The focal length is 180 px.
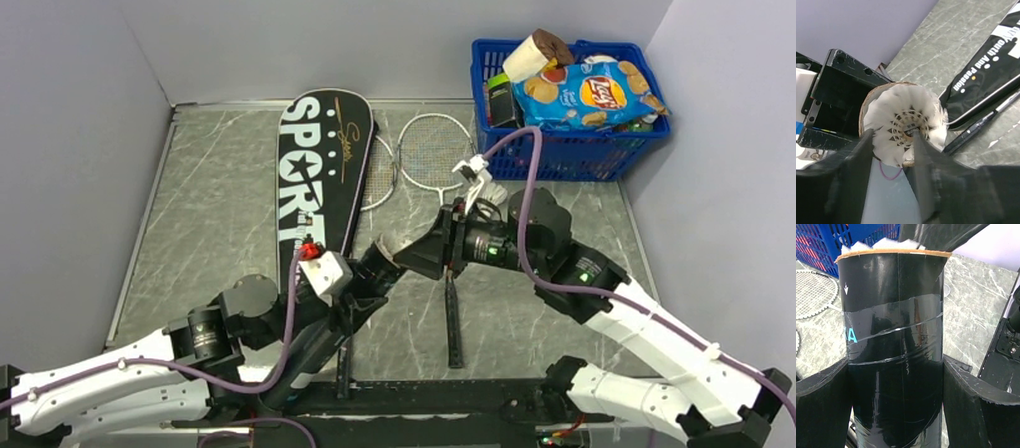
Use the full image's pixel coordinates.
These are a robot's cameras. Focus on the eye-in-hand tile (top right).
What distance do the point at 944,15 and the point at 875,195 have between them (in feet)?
2.084

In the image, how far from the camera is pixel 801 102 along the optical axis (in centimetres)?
20.1

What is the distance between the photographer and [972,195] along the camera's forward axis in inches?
1.42

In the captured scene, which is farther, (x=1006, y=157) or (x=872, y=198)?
(x=872, y=198)

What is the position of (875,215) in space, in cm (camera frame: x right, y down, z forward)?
(-9.9, 31.1, 54.6)

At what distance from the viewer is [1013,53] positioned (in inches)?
16.01

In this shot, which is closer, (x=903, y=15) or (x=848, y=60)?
(x=848, y=60)

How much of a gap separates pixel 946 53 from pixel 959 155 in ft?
1.008

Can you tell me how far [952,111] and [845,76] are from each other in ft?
0.994

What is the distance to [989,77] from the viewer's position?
0.420 metres

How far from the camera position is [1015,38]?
16.17 inches

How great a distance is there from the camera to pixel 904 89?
0.148 meters

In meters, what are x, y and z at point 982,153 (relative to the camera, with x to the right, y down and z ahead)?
(0.162, 0.091, 0.407)

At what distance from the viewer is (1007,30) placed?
1.405ft

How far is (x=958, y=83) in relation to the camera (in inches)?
18.56

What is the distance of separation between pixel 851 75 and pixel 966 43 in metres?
0.425

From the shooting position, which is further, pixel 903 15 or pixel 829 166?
pixel 903 15
